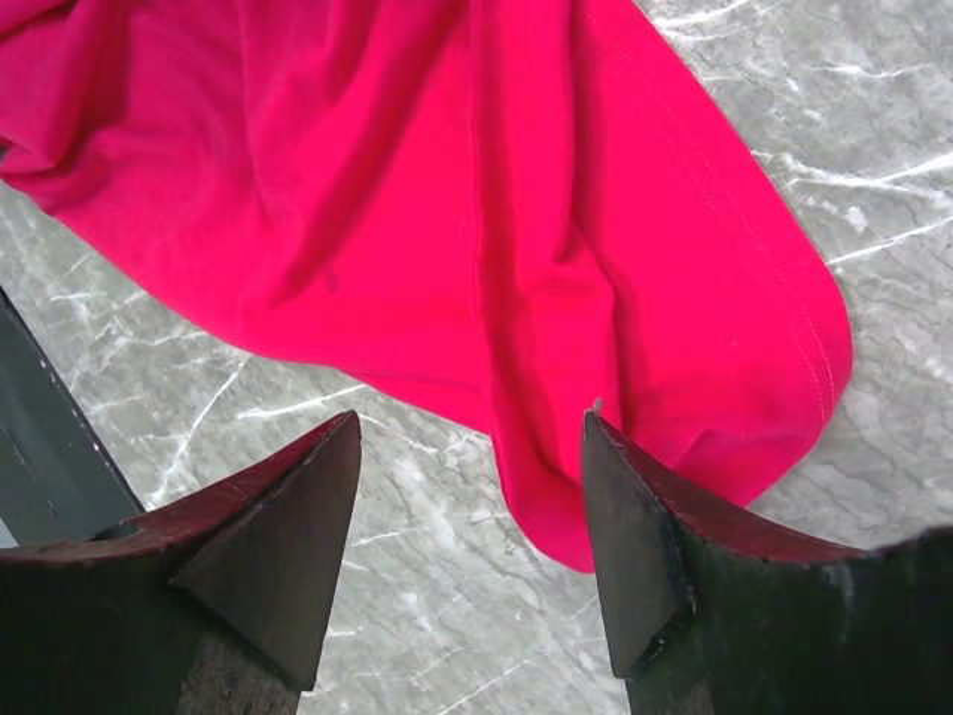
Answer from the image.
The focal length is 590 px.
### Compute the distance between the fingertips and the cloth at pixel <487, 207>. Roughly is fine. Spell it out.
eleven centimetres

